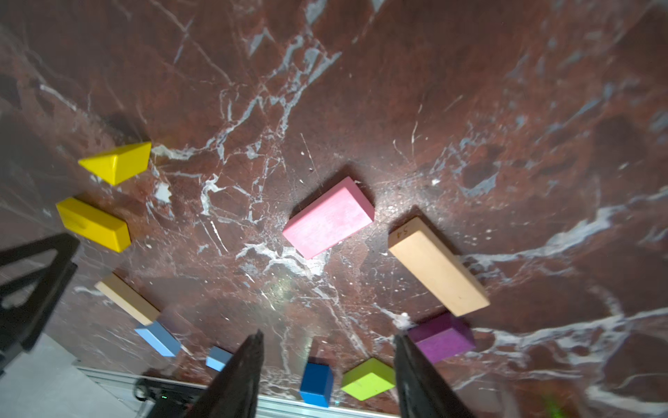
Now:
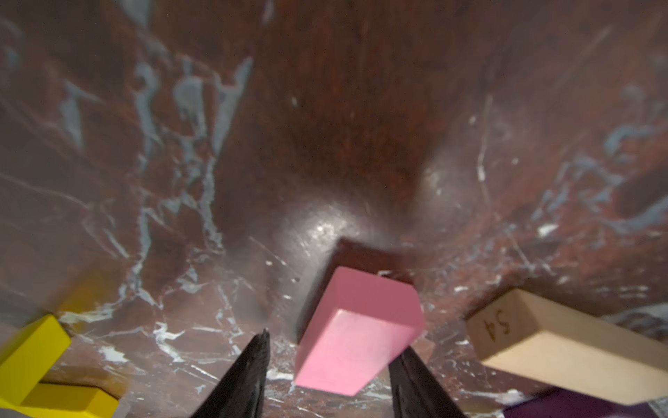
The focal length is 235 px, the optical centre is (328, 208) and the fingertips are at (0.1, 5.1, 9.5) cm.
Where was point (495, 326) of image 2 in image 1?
[401, 233]
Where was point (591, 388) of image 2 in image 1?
[438, 291]
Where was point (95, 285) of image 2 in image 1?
[195, 132]
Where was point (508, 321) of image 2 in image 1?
[407, 229]
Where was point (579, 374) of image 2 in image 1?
[432, 274]
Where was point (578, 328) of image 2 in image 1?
[438, 243]
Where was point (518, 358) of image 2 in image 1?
[406, 249]
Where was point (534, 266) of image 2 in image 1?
[427, 204]
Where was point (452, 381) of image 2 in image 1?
[371, 291]
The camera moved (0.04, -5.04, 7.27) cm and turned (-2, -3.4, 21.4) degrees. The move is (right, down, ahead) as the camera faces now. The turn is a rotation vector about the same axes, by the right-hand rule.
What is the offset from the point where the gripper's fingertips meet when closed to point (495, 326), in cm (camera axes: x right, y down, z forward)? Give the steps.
In image 1: (401, 233)
Lens distortion: small
Corrected for the turn = (401, 233) rotated by (2, 3.4, -21.4) degrees = (419, 194)
Disparity in y = 194 - 326 = -132 px
Pixels from centre = 194 - 208 = -14 px
Depth = (focal length * move down - pixels from centre * move ahead) / disparity = (235 * (-5.04) - (-14) * 7.27) / (-132) = (-1184.4 - (-101.78)) / (-132) = -1082.62 / (-132) = 8.2 cm
Right of the camera ≈ 5.9 cm
Down from the camera ≈ 3.8 cm
Offset = (right, down, depth) - fingertips = (5.9, 3.8, 8.2) - (0.1, 5.1, 9.5) = (5.8, -1.3, -1.3) cm
Is that point where the fingertips would close? no
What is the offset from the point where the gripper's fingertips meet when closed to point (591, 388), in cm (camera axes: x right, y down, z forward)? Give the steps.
In image 1: (438, 291)
Lens distortion: small
Corrected for the turn = (438, 291) rotated by (2, 3.4, -21.4) degrees = (476, 235)
Disparity in y = 235 - 388 = -153 px
Pixels from centre = 235 - 208 = 27 px
Depth = (focal length * move down - pixels from centre * move ahead) / disparity = (235 * (-5.04) - 27 * 7.27) / (-153) = (-1184.4 - 196.29) / (-153) = -1380.69 / (-153) = 9.0 cm
Right of the camera ≈ 10.2 cm
Down from the camera ≈ 6.5 cm
Offset = (right, down, depth) - fingertips = (10.2, 6.5, 9.0) - (0.1, 5.1, 9.5) = (10.1, 1.4, -0.5) cm
Is that point where the fingertips would close? no
